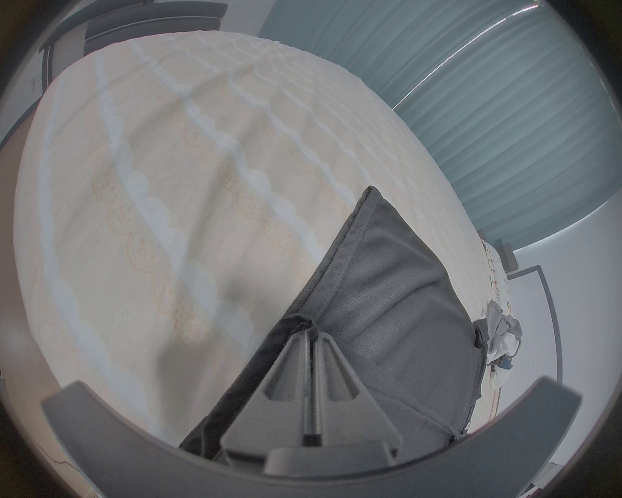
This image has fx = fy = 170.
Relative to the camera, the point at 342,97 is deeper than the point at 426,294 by 14.8 cm.
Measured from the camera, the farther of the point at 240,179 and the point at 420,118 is the point at 420,118.
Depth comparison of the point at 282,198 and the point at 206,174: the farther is the point at 282,198.
